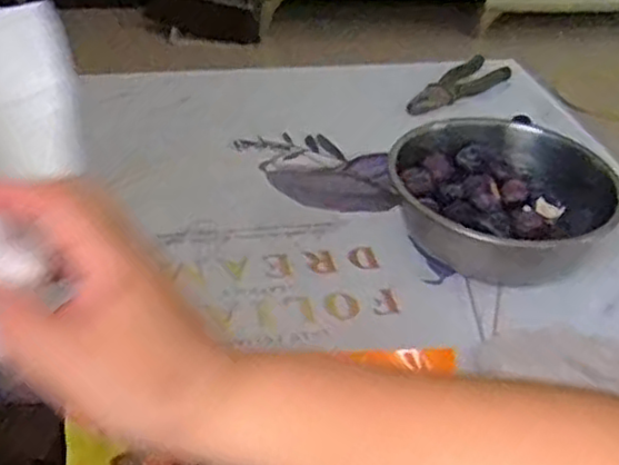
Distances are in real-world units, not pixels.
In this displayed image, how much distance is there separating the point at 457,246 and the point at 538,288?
0.272ft

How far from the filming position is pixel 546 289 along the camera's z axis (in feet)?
2.346

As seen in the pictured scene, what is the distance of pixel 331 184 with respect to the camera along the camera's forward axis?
863 mm

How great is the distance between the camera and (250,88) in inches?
46.73

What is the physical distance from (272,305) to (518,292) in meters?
0.226

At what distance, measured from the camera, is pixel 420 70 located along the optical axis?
3.652 feet

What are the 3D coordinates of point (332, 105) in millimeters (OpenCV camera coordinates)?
(35, -191, 1171)

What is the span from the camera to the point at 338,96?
1.162 m

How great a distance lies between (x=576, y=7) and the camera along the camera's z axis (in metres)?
2.661

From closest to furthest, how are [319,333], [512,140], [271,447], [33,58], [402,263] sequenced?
[271,447] < [33,58] < [319,333] < [402,263] < [512,140]

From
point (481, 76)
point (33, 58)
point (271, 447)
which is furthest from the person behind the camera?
point (481, 76)

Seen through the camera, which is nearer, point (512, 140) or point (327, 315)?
point (327, 315)

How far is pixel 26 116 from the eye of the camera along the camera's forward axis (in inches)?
14.87

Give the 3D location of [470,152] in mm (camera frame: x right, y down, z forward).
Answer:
(170, -84, 824)

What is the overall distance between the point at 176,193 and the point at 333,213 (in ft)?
0.586

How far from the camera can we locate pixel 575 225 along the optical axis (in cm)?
79.5

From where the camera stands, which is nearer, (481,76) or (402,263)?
(402,263)

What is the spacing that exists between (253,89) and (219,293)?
56.0cm

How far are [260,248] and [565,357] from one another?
302 millimetres

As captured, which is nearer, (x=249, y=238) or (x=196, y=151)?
(x=249, y=238)

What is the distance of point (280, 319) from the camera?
68.4 cm

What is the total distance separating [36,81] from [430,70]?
0.803 metres

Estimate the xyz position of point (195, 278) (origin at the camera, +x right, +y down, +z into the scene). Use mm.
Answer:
(-103, 42, 704)
